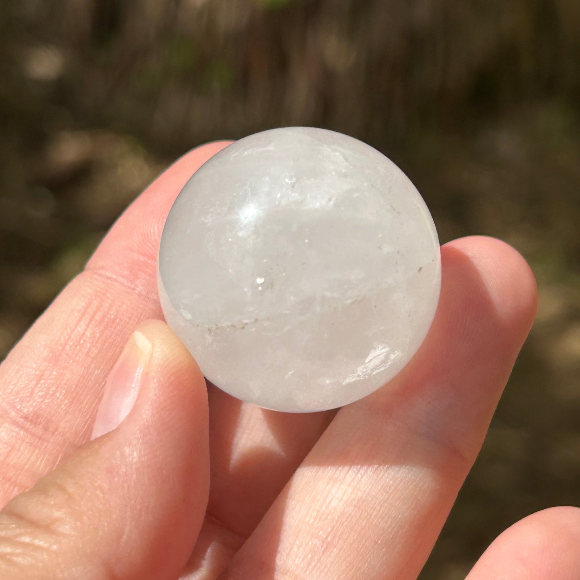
- 60 mm: is the clear quartz sphere at 299,268 wider than that?
[A] No
[B] Yes
- [A] No
- I want to know how far the clear quartz sphere at 299,268 is from the camera.
[A] 121 mm
[B] 227 mm
- [A] 121 mm
